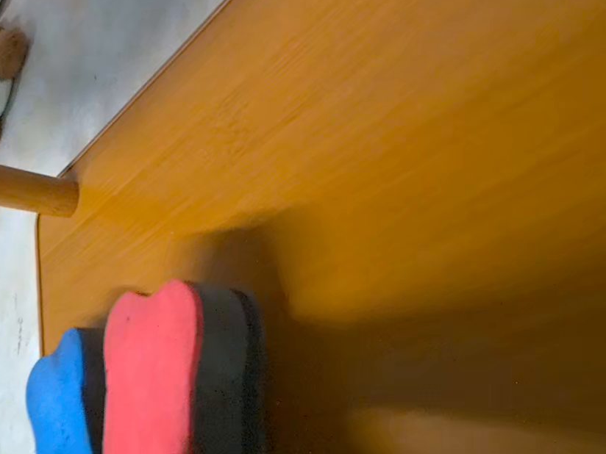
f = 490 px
Taking 10 inches as the threshold, is the spot at (x=243, y=220) beyond it from the camera?
no
how much deeper in the frame is the spot at (x=309, y=56) than the spot at (x=471, y=53)
around 0.9 inches
From the spot at (x=241, y=270), how far is the red eraser located at (x=149, y=421)?
around 1.9 inches
I want to know how far the red eraser located at (x=149, y=421) is from the camera.
around 3.9 inches
Could you estimate how far the spot at (x=451, y=109) is from the camera?
around 4.4 inches
What distance is the spot at (x=295, y=73) from the camera at?
around 5.4 inches
From this vantage point, how far off is the spot at (x=241, y=270)?
around 5.3 inches
From where this photo was taken, how far away is the spot at (x=298, y=305)?
around 4.9 inches
